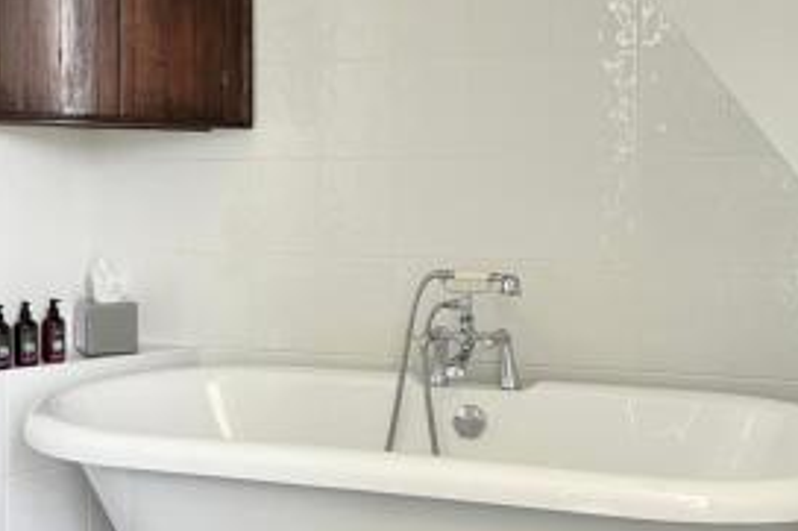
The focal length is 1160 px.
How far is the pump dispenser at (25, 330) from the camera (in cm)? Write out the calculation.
Edges: (25, 300), (26, 367)
Physical span ~ 17.3 cm
Apparent span = sqrt((26 - 25)**2 + (367 - 300)**2) = 67 px
Depth = focal length * physical span / apparent span = 1160 * 17.3 / 67 = 299.5 cm
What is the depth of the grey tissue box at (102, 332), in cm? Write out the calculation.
Edges: (74, 328), (139, 328)
Physical span ~ 17.4 cm
Apparent span = 139 - 74 = 65 px
Depth = focal length * physical span / apparent span = 1160 * 17.4 / 65 = 310.5 cm
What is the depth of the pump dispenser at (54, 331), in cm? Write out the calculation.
Edges: (54, 297), (54, 364)
Physical span ~ 17.5 cm
Apparent span = 364 - 297 = 67 px
Depth = focal length * physical span / apparent span = 1160 * 17.5 / 67 = 303.0 cm
